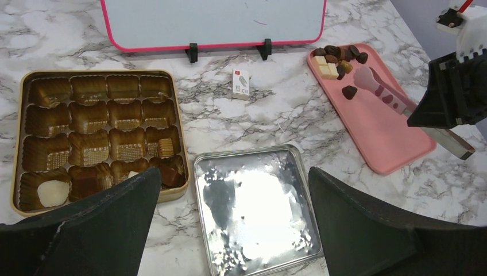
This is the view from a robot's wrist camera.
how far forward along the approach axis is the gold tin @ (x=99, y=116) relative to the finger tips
16.4 cm

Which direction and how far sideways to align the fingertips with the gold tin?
Left 19.3 cm

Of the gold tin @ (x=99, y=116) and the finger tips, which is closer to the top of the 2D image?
The gold tin @ (x=99, y=116)

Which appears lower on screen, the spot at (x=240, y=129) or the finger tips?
The finger tips

